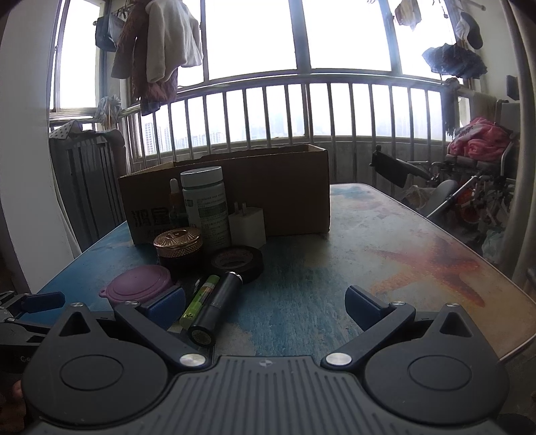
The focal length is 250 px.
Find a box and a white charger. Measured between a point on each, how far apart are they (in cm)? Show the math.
Box: at (268, 187), depth: about 32.7 cm
White charger: at (247, 226), depth: about 31.1 cm
Gap across the image: about 5.8 cm
Depth gap = 32.7 - 31.1 = 1.6 cm
Distance = sqrt(gap across the image^2 + depth gap^2) = sqrt(5.8^2 + 1.6^2) = 6.0 cm
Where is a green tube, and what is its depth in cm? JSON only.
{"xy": [200, 301], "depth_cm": 21.1}
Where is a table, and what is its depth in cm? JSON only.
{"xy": [419, 254], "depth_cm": 27.9}
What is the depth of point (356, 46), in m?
1.352
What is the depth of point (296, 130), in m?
1.643
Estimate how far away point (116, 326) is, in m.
0.069
